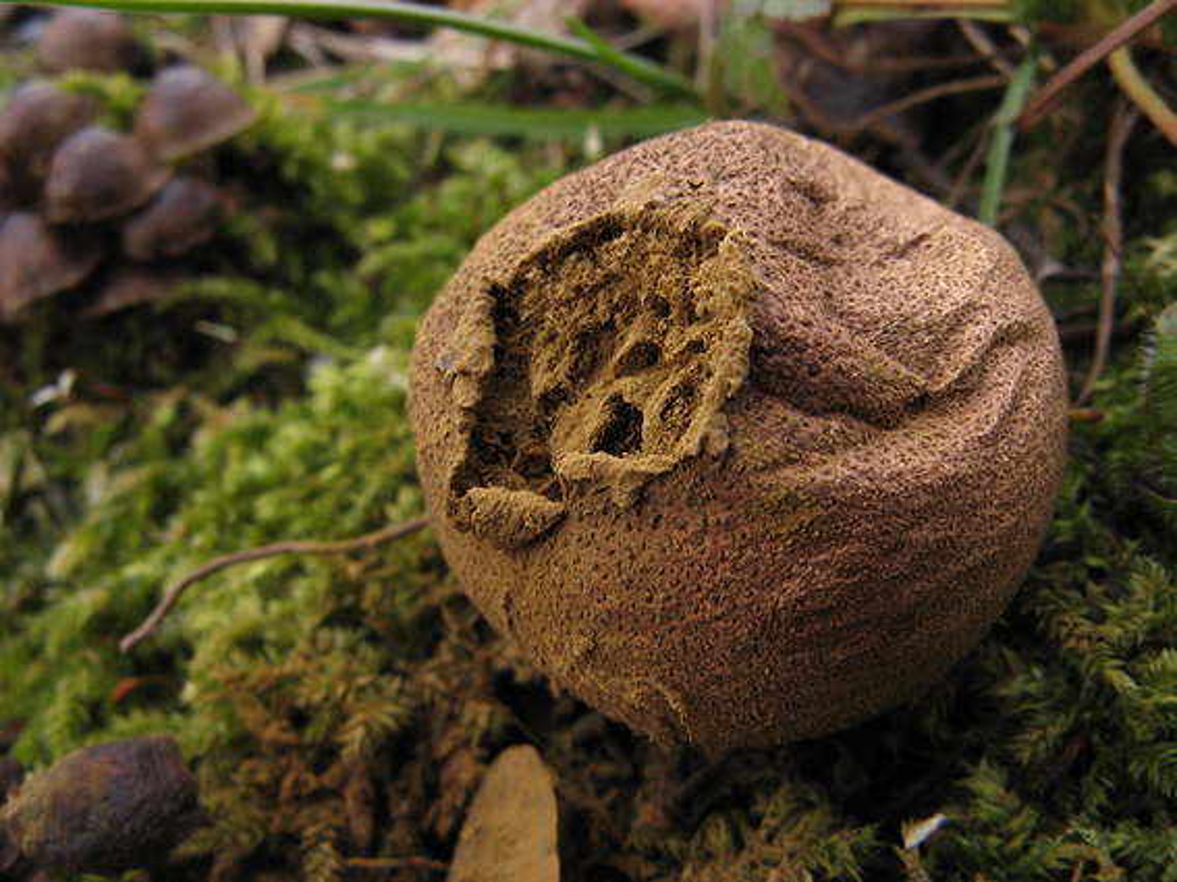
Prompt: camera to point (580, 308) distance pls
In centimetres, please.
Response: Point (580, 308) sits about 7.5 cm away.

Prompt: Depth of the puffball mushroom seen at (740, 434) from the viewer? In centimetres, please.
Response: Its depth is about 6.7 cm.

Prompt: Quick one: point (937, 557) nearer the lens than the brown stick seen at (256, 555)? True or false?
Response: true

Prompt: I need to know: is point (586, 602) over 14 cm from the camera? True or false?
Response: false

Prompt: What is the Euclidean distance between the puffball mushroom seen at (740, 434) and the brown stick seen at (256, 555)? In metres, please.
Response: approx 0.052 m

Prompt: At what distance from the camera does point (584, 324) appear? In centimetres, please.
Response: That's 7.5 cm.

